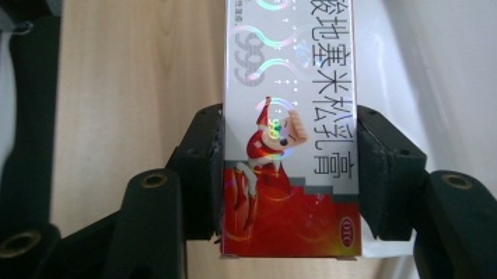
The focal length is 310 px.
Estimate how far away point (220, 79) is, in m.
0.285
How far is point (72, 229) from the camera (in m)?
0.238
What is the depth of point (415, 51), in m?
0.304
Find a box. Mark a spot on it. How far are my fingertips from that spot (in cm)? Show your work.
Where the fingertips would meet: at (284, 128), depth ≈ 11.2 cm
Box: at (290, 170), depth ≈ 8.9 cm
Ahead = object depth − fingertip depth = 8.9 − 11.2 = -2.3 cm
Right of the fingertips ≈ 0.0 cm
Down from the fingertips ≈ 1.1 cm
Straight-line distance = √(ahead² + right² + down²) = √((-2.3)² + 0.0² + 1.1²) = 2.5 cm
